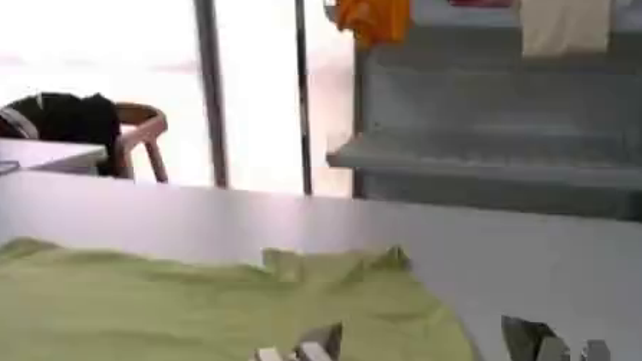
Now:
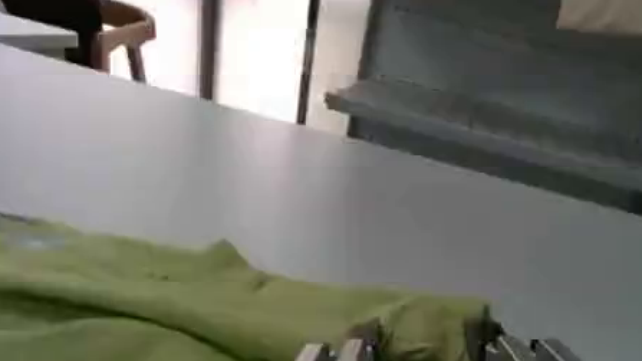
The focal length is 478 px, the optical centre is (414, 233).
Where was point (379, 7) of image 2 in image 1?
[363, 70]
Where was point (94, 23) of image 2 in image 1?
[114, 129]
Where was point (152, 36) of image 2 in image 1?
[165, 128]
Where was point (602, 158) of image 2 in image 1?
[591, 166]
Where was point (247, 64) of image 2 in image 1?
[253, 137]
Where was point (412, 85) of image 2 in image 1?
[405, 130]
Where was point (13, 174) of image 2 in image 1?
[86, 285]
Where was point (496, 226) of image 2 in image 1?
[482, 254]
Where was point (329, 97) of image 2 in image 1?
[330, 156]
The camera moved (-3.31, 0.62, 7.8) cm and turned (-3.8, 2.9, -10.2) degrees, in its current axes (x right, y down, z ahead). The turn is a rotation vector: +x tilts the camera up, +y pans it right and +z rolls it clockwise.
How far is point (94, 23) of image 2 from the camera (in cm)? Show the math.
Match in image 1: (114, 129)
Lens distortion: small
Corrected for the turn = (114, 129) rotated by (3.8, -2.9, 10.2) degrees = (100, 34)
Shift in y = 34 - 23 = 11 px
Pixels from centre = 34 - 233 = -199 px
Depth = (focal length · move down - pixels from centre · move ahead) / shift = (478 · 0.62 - (-199) · 7.8) / 11 = (296.36 - (-1552.2)) / 11 = 1848.56 / 11 = 168.1 cm
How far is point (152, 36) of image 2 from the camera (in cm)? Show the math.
Match in image 1: (165, 128)
Lens distortion: small
Corrected for the turn = (165, 128) rotated by (3.8, -2.9, 10.2) degrees = (155, 44)
Shift in y = 44 - 36 = 8 px, too small to triangulate
Estimated depth ≈ 158.7 cm
